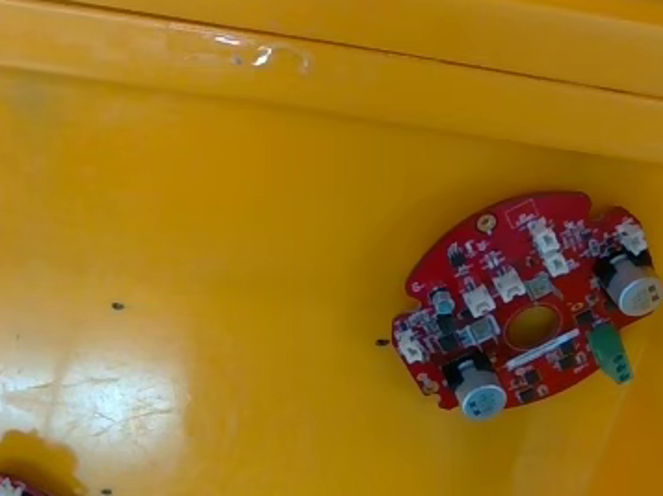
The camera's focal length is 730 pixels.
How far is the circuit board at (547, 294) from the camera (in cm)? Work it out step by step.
True size ≈ 8.7 cm
Edges: (393, 334), (652, 267)
Size in pixels = sqrt((652 - 393)^2 + (334 - 267)^2) = 268 px
Depth = focal length * true size / size in pixels = 730 * 8.7 / 268 = 23.7 cm
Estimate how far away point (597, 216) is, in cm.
24.6
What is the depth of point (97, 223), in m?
0.241
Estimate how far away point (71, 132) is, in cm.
22.8
